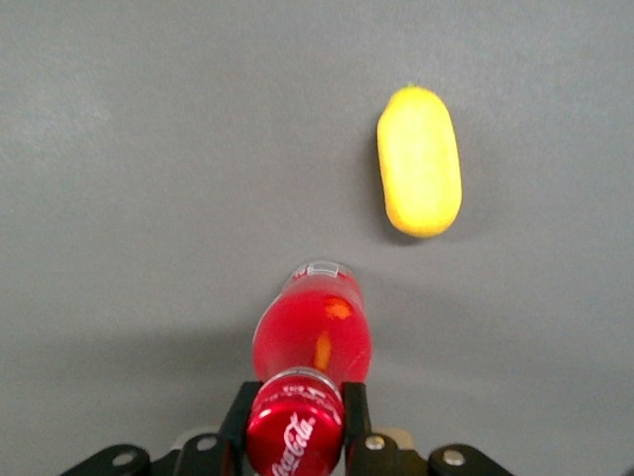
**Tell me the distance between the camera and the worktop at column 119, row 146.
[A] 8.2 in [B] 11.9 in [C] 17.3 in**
[B] 11.9 in

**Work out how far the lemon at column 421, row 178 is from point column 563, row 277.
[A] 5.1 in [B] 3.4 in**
[A] 5.1 in

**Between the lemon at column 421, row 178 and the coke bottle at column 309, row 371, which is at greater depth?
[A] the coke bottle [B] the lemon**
[B] the lemon

